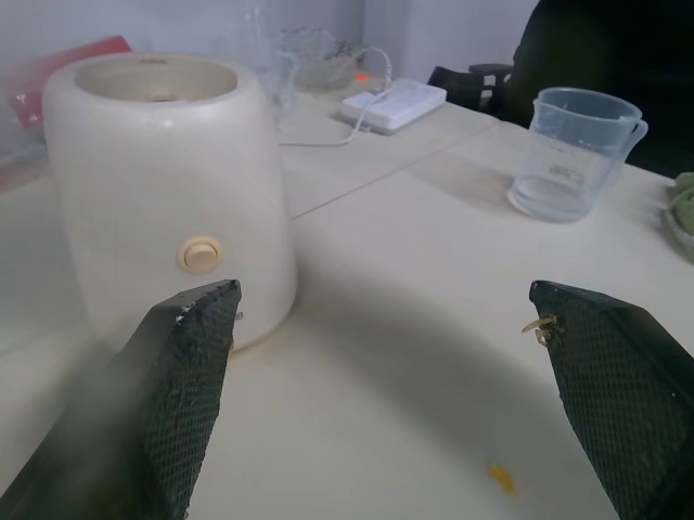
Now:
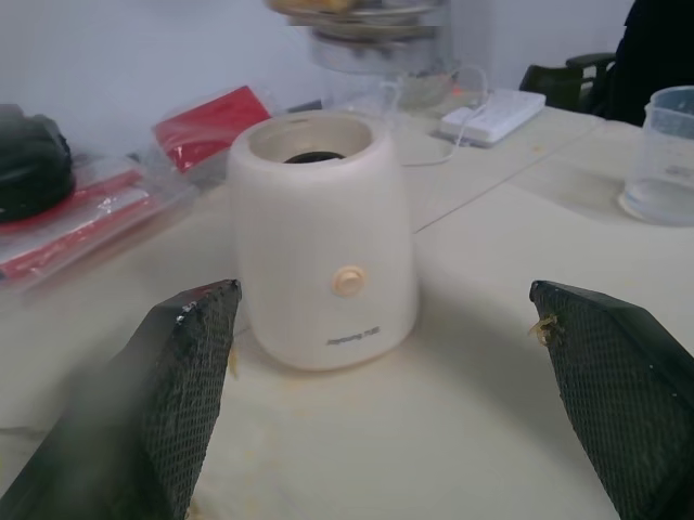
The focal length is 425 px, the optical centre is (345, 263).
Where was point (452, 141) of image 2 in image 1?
[352, 125]
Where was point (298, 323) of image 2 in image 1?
[139, 305]
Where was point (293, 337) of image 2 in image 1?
[133, 323]
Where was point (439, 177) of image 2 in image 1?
[335, 159]
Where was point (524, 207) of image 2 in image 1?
[418, 195]
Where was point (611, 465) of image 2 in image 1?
on the gripper
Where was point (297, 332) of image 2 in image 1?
[138, 316]
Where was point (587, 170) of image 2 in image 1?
[480, 165]
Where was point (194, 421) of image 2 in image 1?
on the gripper
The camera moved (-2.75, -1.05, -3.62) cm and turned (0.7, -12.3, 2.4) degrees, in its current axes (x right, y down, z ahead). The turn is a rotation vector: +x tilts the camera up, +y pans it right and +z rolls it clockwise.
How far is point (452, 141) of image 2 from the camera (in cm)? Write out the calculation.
Same point in image 1: (352, 125)
Lens distortion: small
With the camera's turn undone = (352, 125) rotated by (-0.7, 12.3, -2.4) degrees = (439, 125)
Shift in y = 125 - 141 = -16 px
Pixels from centre = 125 - 263 = -138 px
Depth = (focal length * move down - pixels from centre * move ahead) / shift = (425 * (-1.05) - (-138) * (-3.62)) / (-16) = (-446.25 - 499.56) / (-16) = -945.81 / (-16) = 59.1 cm
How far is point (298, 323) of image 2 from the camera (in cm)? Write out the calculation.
Same point in image 1: (139, 305)
Lens distortion: small
With the camera's turn undone = (139, 305) rotated by (-0.7, 12.3, -2.4) degrees = (244, 313)
Shift in x = 244 - 298 = -54 px
Pixels from centre = 244 - 345 = -101 px
Depth = (focal length * move right - pixels from centre * move ahead) / shift = (425 * (-2.75) - (-101) * (-3.62)) / (-54) = (-1168.75 - 365.62) / (-54) = -1534.37 / (-54) = 28.4 cm
